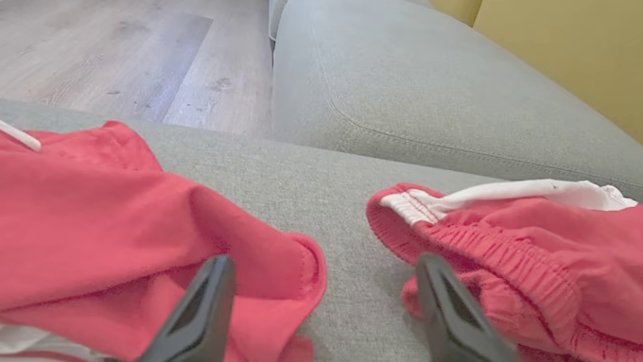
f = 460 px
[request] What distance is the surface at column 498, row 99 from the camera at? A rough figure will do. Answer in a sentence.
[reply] The surface at column 498, row 99 is at a depth of 66 centimetres.
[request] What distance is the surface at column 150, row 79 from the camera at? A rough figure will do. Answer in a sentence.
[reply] The surface at column 150, row 79 is at a depth of 137 centimetres.
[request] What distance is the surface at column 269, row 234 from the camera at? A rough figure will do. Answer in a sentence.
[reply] The surface at column 269, row 234 is at a depth of 16 centimetres.
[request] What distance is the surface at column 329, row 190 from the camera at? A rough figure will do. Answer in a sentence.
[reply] The surface at column 329, row 190 is at a depth of 29 centimetres.
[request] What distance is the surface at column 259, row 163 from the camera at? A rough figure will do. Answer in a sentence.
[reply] The surface at column 259, row 163 is at a depth of 31 centimetres.
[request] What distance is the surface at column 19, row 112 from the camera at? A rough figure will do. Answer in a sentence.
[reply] The surface at column 19, row 112 is at a depth of 30 centimetres.
